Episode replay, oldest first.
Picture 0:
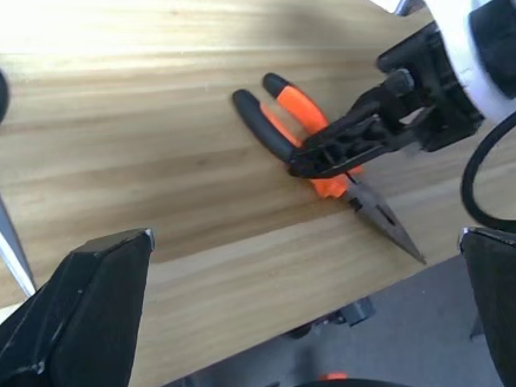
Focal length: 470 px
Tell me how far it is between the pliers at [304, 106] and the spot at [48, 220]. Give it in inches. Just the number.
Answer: 7.0
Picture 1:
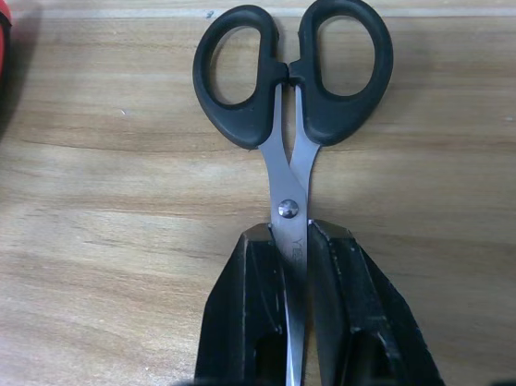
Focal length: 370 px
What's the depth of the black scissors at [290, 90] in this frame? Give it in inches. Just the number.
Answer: 4.9
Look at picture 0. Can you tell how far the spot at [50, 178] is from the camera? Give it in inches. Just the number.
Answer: 9.3
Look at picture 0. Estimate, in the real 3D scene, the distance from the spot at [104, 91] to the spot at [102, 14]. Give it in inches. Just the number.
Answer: 2.5
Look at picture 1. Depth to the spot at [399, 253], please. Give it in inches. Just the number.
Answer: 4.2
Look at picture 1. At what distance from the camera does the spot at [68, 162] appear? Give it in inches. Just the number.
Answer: 5.3
